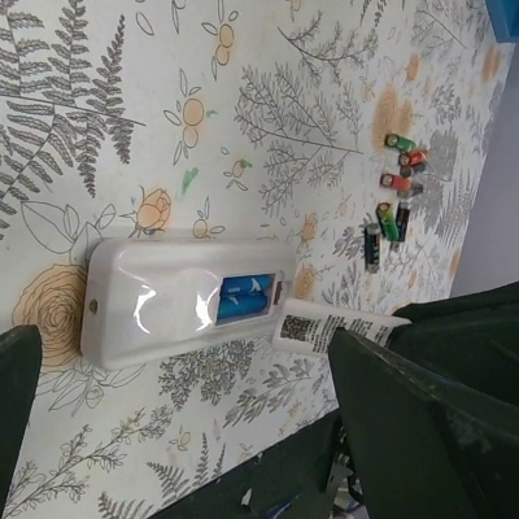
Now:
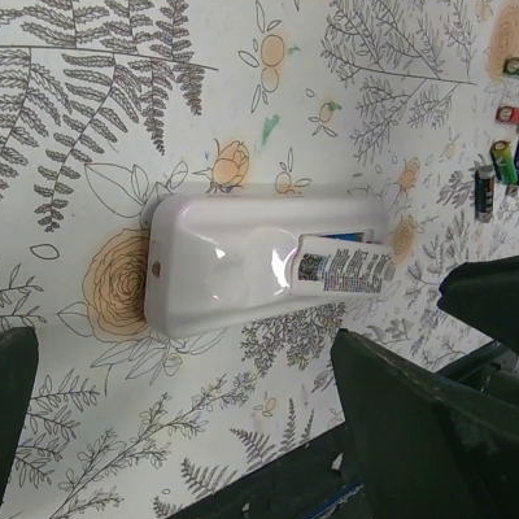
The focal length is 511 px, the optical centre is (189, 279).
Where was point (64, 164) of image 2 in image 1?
[2, 200]
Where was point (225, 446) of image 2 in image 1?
[141, 480]
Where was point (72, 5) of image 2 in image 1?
[18, 59]
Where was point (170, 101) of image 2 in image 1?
[102, 150]
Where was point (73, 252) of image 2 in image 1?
[5, 283]
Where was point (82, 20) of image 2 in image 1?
[27, 72]
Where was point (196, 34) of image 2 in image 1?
[127, 93]
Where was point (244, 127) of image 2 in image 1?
[167, 177]
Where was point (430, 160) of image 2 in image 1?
[326, 216]
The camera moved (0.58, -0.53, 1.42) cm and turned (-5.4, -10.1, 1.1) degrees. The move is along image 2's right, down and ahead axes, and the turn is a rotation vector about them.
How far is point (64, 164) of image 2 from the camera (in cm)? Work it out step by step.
Match in image 1: (2, 200)
Lens distortion: small
Corrected for the turn = (2, 200) rotated by (5.4, 10.1, -1.1) degrees = (95, 157)
Disparity in x = 95 - 64 = 31 px
Pixels from centre = 95 - 189 = -94 px
Depth = (focal length · move right - pixels from centre · move ahead) / disparity = (511 · 0.58 - (-94) · 1.42) / 31 = (296.38 - (-133.48)) / 31 = 429.86 / 31 = 13.9 cm
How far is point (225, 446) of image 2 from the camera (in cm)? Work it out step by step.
Match in image 1: (141, 480)
Lens distortion: small
Corrected for the turn = (141, 480) rotated by (5.4, 10.1, -1.1) degrees = (235, 426)
Disparity in y = 426 - 446 = -20 px
Pixels from centre = 426 - 279 = 147 px
Depth = (focal length · move down - pixels from centre · move ahead) / disparity = (511 · (-0.53) - 147 · 1.42) / (-20) = (-270.83 - 208.74) / (-20) = -479.57 / (-20) = 24.0 cm
